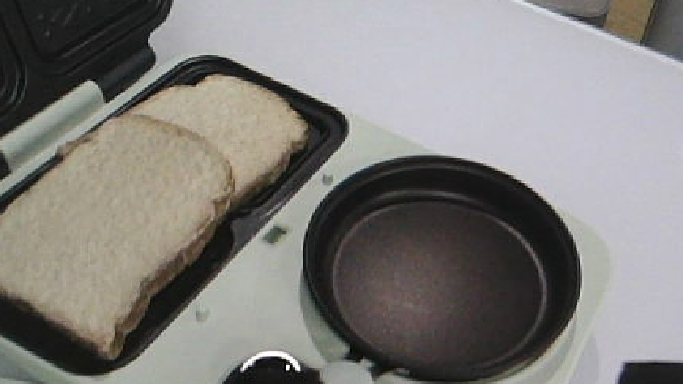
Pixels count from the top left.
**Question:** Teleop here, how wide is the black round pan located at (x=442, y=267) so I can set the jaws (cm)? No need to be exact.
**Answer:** 16 centimetres

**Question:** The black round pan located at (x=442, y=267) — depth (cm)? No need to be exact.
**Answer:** 48 centimetres

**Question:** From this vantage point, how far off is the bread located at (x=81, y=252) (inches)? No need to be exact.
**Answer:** 16 inches

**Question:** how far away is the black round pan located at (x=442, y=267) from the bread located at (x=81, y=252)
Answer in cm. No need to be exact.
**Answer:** 20 centimetres

